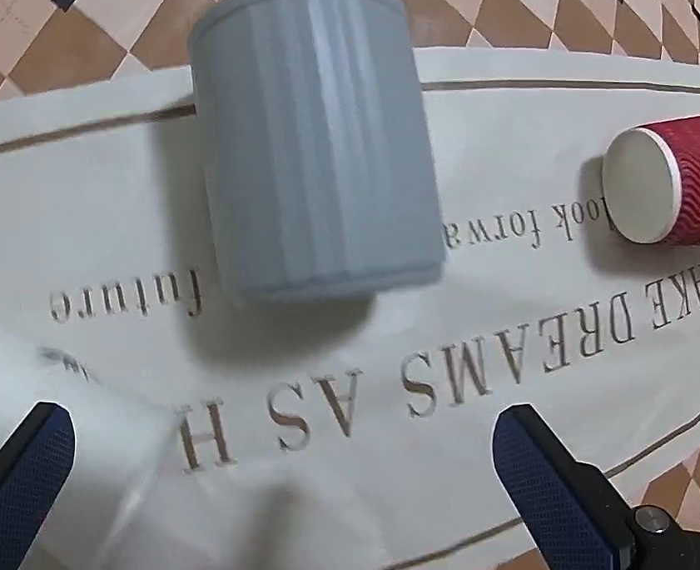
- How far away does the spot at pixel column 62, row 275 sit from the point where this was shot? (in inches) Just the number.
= 7.6
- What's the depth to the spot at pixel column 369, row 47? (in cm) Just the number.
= 15.1
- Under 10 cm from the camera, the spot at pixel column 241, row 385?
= No.
